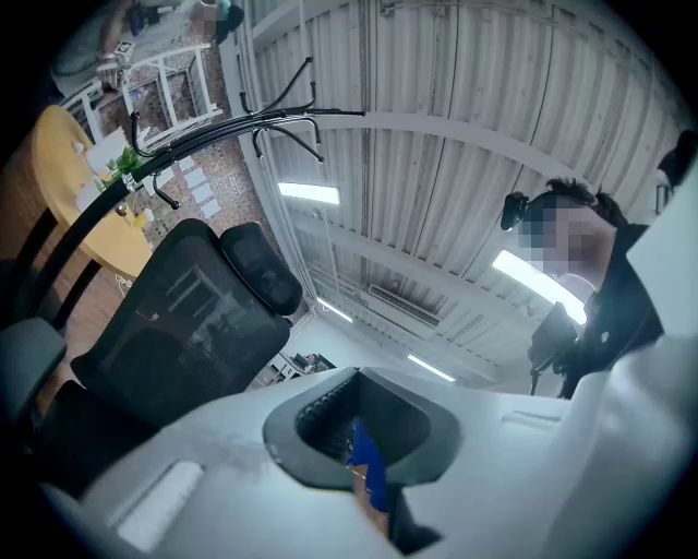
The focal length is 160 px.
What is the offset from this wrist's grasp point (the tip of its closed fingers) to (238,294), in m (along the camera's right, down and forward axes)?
(-0.397, -0.012, 0.382)

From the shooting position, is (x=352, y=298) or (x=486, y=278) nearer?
(x=486, y=278)

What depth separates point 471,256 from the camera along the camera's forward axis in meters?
1.727

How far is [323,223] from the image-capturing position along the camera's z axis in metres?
2.895

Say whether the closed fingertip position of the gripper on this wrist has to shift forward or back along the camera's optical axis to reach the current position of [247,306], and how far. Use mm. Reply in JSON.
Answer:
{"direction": "forward", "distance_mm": 410}

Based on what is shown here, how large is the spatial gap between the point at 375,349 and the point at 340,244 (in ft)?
9.181

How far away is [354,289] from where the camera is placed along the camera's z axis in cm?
339.1

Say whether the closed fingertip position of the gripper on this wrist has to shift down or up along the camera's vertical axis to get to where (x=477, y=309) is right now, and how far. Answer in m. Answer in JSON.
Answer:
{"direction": "down", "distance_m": 0.346}

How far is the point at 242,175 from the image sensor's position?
2263mm

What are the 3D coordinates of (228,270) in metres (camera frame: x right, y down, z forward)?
(-0.400, -0.038, 0.454)

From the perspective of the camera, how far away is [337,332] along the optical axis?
4.242 meters

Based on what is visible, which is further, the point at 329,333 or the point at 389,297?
the point at 329,333

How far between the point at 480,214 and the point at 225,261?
2.072 m

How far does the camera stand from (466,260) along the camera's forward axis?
1.799m

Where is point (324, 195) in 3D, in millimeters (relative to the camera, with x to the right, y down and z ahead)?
(-324, -976, 1726)

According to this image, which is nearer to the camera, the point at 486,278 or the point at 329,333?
the point at 486,278

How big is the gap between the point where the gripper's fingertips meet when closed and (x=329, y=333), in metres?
4.359

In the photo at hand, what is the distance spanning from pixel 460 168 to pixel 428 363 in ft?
12.820

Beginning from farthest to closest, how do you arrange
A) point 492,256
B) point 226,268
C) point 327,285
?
point 327,285 → point 492,256 → point 226,268

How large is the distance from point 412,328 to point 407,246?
151.4cm

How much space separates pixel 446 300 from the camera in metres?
2.311

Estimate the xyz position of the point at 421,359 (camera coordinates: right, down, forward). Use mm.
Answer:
(1665, 1897, 3623)

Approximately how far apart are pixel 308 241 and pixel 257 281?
9.824 feet

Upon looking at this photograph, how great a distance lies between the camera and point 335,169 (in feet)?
6.694

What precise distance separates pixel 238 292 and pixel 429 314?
285.6 cm

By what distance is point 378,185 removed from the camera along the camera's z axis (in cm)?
186.9

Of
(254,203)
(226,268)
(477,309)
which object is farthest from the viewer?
(254,203)
